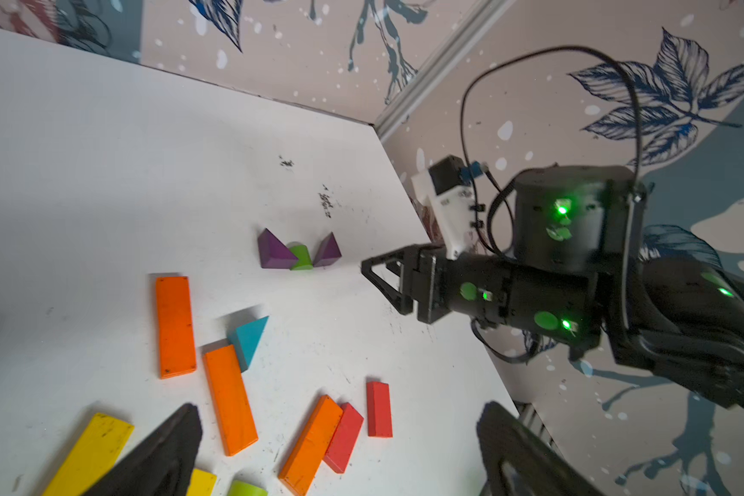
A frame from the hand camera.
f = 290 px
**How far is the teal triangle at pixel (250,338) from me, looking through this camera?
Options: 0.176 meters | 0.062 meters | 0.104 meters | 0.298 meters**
0.298 meters

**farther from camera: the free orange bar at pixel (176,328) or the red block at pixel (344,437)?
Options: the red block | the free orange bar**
the red block

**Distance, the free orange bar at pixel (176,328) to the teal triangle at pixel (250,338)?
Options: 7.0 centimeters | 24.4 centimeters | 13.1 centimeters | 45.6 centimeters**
7.0 centimeters

